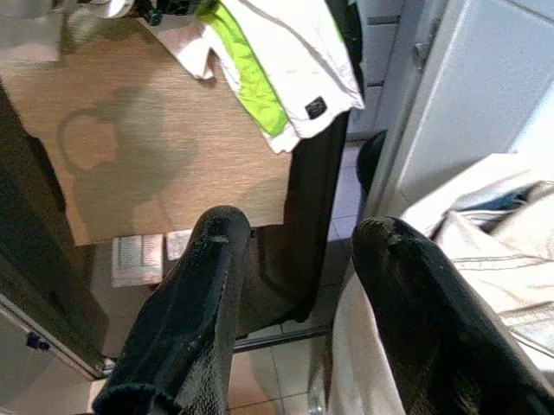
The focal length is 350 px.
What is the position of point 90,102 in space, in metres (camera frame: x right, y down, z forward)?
(-0.204, -0.112, 0.384)

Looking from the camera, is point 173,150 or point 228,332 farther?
point 173,150

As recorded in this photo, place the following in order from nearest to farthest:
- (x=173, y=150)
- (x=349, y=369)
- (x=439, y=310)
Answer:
(x=439, y=310)
(x=349, y=369)
(x=173, y=150)

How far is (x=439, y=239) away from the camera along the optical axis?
27.6 centimetres

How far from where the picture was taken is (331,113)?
43.5cm

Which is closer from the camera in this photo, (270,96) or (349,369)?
(349,369)

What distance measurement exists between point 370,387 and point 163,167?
1.161 ft

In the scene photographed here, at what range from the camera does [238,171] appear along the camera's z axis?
0.483m

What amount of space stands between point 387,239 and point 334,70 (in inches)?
14.65

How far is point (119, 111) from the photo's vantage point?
0.397 metres

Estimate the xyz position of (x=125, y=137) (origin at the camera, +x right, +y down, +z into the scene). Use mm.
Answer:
(-180, -80, 418)

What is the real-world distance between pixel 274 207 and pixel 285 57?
9.29 inches

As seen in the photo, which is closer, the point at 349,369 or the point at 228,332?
the point at 228,332

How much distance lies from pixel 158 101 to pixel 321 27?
20.4cm

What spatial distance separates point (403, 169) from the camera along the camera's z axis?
0.490 metres

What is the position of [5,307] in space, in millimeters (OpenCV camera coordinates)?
(-460, 179, 592)

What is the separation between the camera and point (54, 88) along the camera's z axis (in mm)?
368

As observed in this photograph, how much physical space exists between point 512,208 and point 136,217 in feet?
1.512

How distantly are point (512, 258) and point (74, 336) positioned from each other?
78.2 cm

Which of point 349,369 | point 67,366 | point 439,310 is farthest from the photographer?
point 67,366

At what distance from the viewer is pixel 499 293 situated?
252 mm

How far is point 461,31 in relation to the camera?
35.0 centimetres

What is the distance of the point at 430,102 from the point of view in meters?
0.413
